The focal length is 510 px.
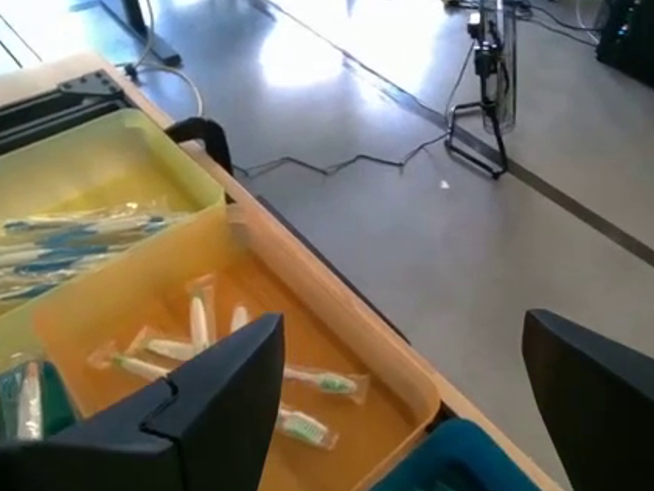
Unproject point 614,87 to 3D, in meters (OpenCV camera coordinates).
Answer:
(1.368, -0.752, 2.276)

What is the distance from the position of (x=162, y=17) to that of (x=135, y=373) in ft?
8.871

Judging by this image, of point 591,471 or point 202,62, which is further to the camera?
point 202,62

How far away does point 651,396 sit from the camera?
64 mm

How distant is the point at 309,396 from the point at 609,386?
0.340 metres

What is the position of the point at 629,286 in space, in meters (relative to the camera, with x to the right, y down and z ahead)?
(0.960, 0.130, 1.517)

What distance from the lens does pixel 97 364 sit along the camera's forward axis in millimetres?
411

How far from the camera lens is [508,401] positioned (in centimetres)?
128.4

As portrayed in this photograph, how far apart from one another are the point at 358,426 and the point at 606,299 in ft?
4.591

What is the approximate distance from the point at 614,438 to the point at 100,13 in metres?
3.097

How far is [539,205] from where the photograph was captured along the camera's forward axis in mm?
1753

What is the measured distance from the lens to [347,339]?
1.351 feet

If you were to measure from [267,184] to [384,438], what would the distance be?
1.527 m

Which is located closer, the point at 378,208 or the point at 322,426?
the point at 322,426

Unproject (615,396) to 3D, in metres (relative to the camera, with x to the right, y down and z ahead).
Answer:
(0.043, 0.022, 0.071)

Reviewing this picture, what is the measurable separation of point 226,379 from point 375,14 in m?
2.950

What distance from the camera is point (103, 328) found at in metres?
0.430

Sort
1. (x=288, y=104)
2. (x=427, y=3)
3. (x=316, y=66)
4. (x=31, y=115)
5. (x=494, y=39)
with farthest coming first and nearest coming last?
1. (x=427, y=3)
2. (x=316, y=66)
3. (x=288, y=104)
4. (x=494, y=39)
5. (x=31, y=115)

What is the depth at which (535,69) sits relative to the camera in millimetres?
2381

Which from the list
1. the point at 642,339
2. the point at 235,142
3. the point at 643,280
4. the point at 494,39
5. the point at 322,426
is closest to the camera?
the point at 322,426

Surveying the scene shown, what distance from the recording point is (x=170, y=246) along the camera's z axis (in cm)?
43.7

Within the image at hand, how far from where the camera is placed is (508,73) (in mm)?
1679

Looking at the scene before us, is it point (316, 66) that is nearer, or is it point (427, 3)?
point (316, 66)
